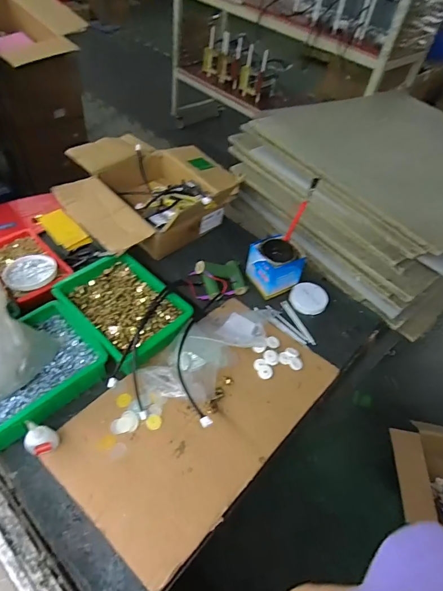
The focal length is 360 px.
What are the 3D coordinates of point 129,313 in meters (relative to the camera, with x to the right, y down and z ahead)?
(-0.186, 0.037, 0.733)

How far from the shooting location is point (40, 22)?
161.6 centimetres

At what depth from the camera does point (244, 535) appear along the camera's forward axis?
103.4cm

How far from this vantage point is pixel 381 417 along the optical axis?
1.487 metres

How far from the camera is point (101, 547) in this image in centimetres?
51.8

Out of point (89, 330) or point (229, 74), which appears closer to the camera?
point (89, 330)

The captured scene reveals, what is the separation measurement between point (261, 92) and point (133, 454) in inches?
91.04

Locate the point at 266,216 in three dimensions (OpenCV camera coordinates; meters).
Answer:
(0.133, -0.232, 1.057)

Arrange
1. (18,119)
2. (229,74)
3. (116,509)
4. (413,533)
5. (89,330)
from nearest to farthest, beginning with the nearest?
(413,533), (116,509), (89,330), (18,119), (229,74)

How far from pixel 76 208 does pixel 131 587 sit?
754 millimetres

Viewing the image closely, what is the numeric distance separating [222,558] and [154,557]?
0.645 m

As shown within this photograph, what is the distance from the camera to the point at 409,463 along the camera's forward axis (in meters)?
1.165

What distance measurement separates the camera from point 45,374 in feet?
2.106

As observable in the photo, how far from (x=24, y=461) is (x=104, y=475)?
0.126 metres

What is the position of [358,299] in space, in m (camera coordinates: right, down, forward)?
(0.342, 0.009, 0.900)

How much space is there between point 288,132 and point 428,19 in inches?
49.40

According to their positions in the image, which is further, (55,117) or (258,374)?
(55,117)

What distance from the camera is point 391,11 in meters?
1.562

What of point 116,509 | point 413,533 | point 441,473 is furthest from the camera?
point 441,473

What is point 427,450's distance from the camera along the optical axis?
136.6 centimetres

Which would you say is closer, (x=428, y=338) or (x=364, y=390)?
(x=364, y=390)

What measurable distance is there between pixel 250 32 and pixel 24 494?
95.45 inches

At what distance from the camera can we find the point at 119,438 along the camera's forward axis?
2.011ft
